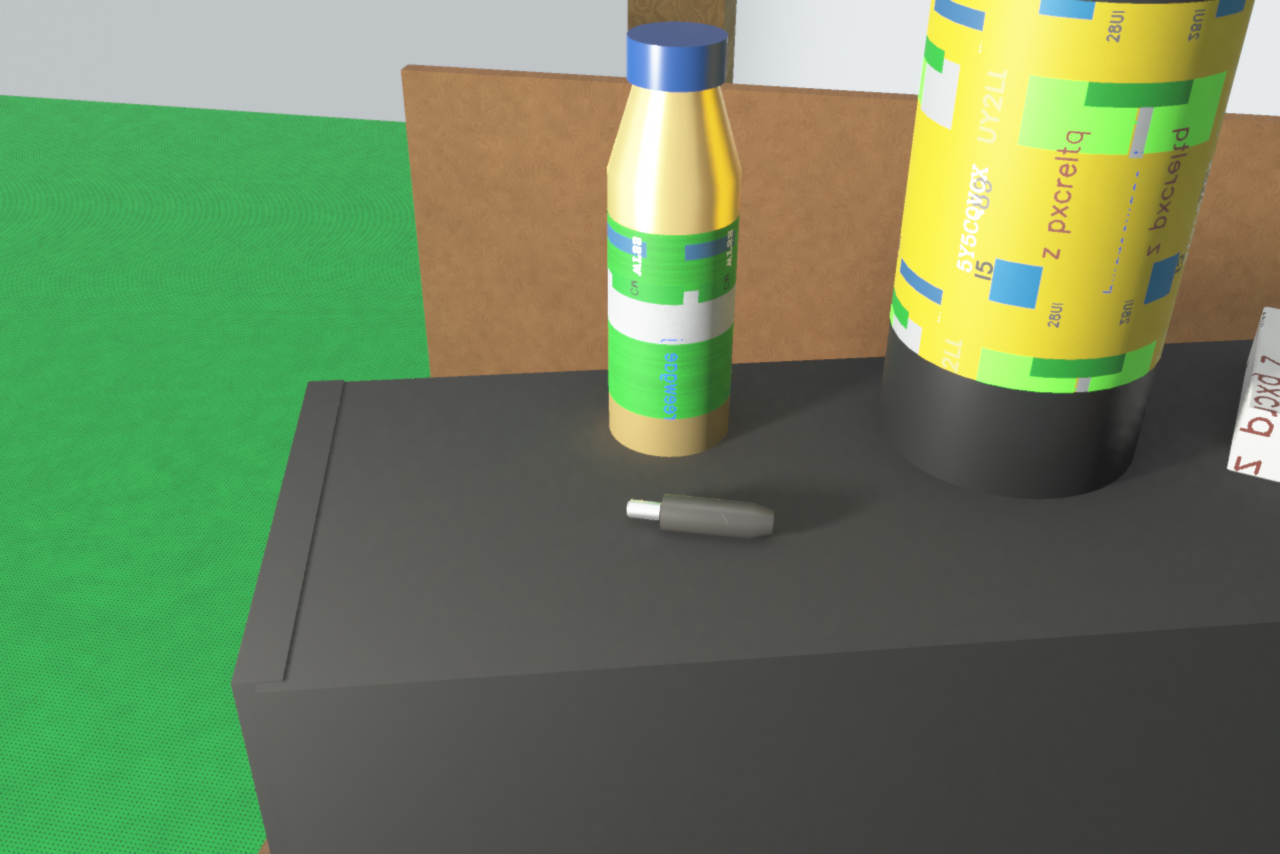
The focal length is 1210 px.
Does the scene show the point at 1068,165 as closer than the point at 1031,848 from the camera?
Yes

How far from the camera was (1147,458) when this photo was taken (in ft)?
1.352

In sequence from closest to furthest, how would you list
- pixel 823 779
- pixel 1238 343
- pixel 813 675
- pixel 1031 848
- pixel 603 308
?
1. pixel 813 675
2. pixel 823 779
3. pixel 1031 848
4. pixel 1238 343
5. pixel 603 308

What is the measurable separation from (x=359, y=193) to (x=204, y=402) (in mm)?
1464

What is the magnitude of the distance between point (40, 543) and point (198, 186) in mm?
2133

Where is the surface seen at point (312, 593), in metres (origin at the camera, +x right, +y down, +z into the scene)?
(-0.095, 0.048, 0.349)

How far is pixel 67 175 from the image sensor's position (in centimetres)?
444.4

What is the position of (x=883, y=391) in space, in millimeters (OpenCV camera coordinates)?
(85, -12, 422)

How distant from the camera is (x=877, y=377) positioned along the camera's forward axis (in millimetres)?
459

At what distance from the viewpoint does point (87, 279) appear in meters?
3.684

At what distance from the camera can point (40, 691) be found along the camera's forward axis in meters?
2.194

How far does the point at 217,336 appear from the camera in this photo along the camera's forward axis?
337.2 centimetres

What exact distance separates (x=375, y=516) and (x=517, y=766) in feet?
0.305

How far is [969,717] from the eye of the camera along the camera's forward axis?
13.70 inches

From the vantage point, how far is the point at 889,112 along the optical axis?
42.40 inches

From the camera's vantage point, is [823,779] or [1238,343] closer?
[823,779]

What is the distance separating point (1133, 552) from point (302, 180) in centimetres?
437.9
